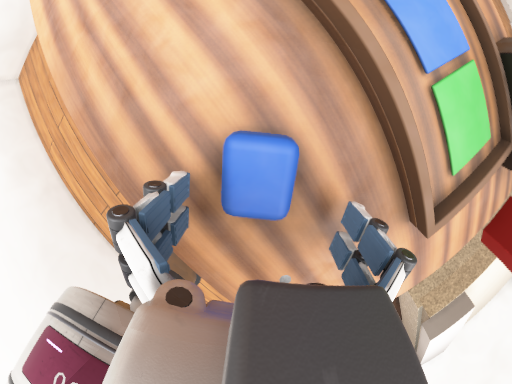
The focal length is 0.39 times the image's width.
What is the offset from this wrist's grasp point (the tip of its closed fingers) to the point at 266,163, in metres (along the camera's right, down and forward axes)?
(-0.002, -0.035, -0.030)

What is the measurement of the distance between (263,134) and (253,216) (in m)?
0.055

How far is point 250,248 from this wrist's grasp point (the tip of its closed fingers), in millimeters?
52

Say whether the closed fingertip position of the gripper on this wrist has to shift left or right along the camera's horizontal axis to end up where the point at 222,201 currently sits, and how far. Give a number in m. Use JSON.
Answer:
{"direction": "left", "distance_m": 0.031}

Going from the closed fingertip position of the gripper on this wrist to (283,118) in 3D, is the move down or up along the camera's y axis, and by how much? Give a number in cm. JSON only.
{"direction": "up", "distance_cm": 7.1}

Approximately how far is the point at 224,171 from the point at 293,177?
4.5 cm

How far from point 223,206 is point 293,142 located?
64 mm

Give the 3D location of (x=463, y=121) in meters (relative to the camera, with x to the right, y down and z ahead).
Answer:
(0.189, -0.064, 0.100)

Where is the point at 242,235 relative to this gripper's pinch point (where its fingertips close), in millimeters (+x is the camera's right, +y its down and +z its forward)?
(-20, 22, 29)

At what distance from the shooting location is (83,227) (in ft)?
3.593

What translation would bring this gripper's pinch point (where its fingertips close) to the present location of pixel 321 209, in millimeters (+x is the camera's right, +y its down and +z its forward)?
(48, -3, 15)

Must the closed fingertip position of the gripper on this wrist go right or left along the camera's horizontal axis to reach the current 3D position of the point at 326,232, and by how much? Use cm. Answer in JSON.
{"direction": "right", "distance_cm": 5.7}

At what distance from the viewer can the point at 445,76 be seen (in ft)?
0.305

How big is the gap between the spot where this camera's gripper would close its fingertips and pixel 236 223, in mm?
36

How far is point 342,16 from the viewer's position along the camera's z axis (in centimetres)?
7.6

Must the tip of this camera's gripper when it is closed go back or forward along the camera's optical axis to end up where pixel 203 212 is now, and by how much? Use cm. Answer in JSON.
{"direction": "forward", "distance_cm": 2.1}

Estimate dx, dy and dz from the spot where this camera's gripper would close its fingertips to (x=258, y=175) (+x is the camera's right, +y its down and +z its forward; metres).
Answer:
(-0.006, -0.028, -0.026)

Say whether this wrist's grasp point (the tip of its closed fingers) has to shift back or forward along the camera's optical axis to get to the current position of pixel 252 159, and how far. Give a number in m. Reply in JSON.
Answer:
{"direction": "back", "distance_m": 0.030}

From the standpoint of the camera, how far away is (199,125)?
0.139 meters

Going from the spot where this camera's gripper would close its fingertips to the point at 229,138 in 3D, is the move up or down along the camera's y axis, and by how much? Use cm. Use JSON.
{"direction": "up", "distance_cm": 5.0}
